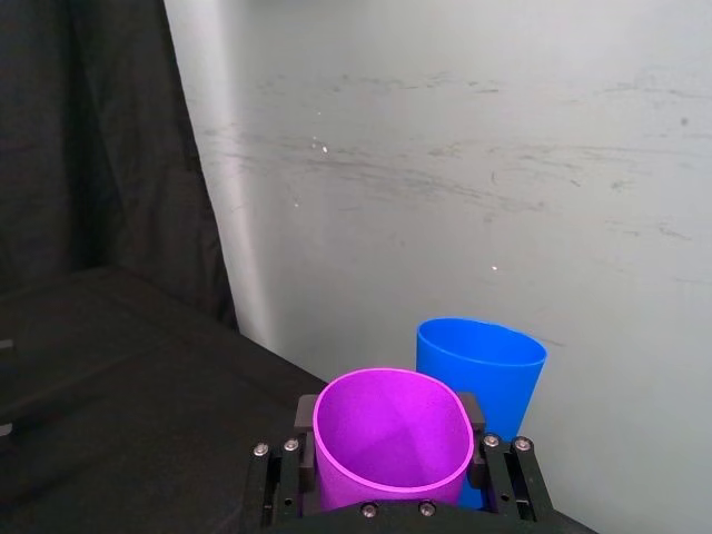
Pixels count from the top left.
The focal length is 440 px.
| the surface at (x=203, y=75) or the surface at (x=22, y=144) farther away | the surface at (x=203, y=75) |
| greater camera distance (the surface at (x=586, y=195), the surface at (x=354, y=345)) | the surface at (x=354, y=345) |
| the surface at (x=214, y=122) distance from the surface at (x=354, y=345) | 21.9 inches |
